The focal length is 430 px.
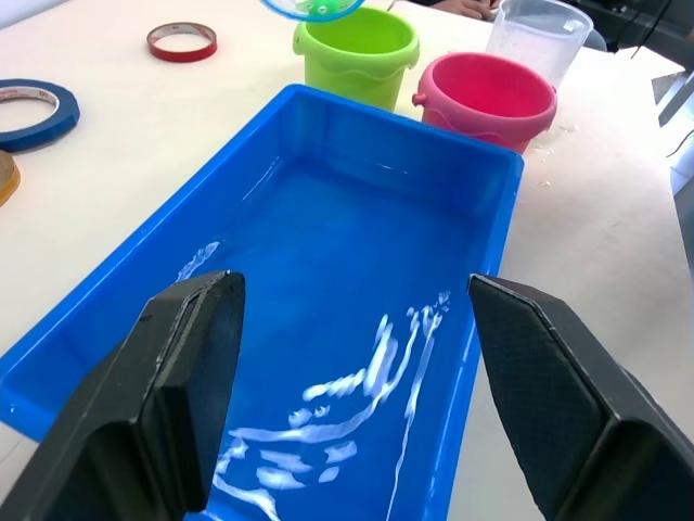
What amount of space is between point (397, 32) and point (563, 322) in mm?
384

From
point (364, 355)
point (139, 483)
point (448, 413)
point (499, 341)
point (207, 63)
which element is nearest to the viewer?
point (139, 483)

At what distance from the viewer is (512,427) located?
7.9 centimetres

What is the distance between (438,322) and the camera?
0.878 ft

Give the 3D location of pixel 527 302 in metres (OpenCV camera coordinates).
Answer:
(0.033, 0.007, 0.076)

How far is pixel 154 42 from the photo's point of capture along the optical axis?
19.77 inches

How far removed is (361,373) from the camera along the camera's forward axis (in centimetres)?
23.7

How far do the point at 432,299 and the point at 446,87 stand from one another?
0.211 metres

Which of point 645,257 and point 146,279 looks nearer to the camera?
point 146,279

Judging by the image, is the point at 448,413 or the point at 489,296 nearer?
the point at 489,296

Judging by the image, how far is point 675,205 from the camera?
0.409 metres

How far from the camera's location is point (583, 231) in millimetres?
361

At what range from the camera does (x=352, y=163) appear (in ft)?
1.141

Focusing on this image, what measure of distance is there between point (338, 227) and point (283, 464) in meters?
0.164

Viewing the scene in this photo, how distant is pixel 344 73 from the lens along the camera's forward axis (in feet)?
1.146

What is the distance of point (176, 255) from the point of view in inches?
9.73

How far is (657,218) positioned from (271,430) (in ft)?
1.300

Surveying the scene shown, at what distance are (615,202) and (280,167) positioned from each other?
31.7 cm

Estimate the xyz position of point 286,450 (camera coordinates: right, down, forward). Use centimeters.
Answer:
(-2.8, 9.2, 20.7)

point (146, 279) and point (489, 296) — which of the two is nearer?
point (489, 296)

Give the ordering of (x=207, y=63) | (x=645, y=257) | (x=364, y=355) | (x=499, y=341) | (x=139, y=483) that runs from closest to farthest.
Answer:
(x=139, y=483) < (x=499, y=341) < (x=364, y=355) < (x=645, y=257) < (x=207, y=63)

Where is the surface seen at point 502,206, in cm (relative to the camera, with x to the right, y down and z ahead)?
(10.4, -3.6, 27.7)

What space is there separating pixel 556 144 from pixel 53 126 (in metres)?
0.495
